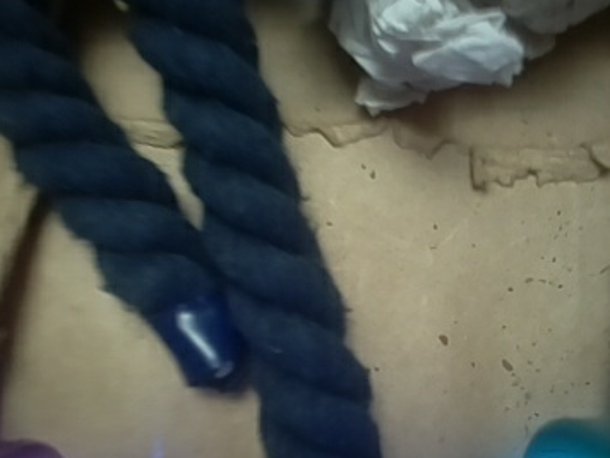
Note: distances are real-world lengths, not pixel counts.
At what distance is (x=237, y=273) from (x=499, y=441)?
0.153ft

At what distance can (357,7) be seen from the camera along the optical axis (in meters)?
0.09

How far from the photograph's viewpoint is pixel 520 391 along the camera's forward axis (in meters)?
0.09

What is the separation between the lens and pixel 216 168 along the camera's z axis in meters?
0.09

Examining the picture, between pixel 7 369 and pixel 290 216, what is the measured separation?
54 mm

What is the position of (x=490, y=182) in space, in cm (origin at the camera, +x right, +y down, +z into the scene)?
(3.0, -0.8, 9.5)

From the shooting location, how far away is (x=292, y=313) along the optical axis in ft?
0.27

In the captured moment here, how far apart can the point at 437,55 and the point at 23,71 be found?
6.2cm

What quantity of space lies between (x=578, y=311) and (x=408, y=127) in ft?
0.13

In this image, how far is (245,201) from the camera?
0.09m

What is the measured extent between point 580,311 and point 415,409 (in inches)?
1.18

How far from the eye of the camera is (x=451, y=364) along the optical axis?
0.09 m

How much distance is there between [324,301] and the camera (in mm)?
84

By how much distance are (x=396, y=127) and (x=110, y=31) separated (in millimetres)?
55

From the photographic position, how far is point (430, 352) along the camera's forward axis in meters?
0.09

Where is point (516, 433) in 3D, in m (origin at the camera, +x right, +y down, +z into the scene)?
(0.032, 0.031, 0.084)

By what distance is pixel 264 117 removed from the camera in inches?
3.60

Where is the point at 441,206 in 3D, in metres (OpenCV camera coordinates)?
(0.022, -0.004, 0.094)
